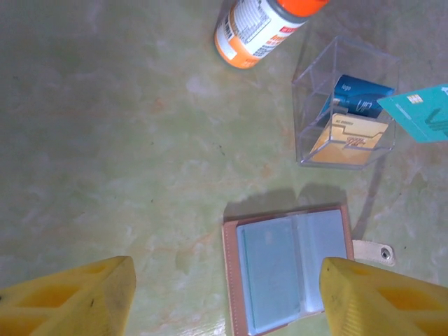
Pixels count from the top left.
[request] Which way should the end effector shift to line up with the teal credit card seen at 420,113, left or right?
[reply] right
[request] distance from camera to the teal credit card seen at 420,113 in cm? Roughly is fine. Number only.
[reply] 24
